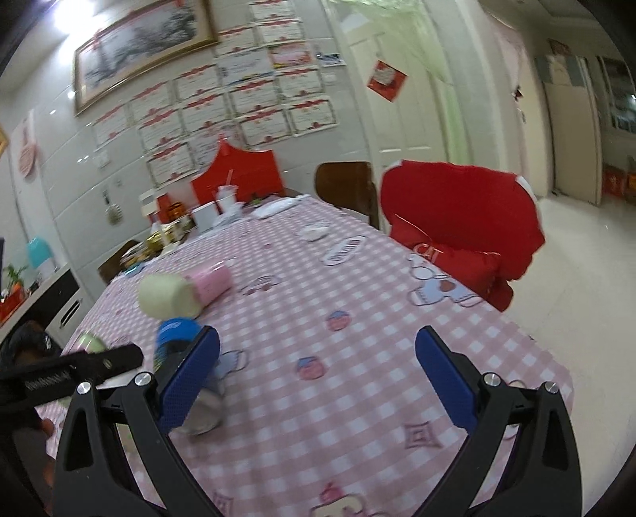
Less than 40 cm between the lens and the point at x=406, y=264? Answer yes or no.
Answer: Yes.
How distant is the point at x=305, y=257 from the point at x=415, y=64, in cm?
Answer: My estimate is 210.8 cm.
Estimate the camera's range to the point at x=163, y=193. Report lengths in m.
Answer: It's roughly 1.113 m from the lens.
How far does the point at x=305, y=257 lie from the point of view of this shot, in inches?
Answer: Roughly 16.6 in.
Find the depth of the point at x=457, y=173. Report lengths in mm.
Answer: 422 mm or so.
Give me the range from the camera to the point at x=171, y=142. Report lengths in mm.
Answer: 1033 mm, roughly.
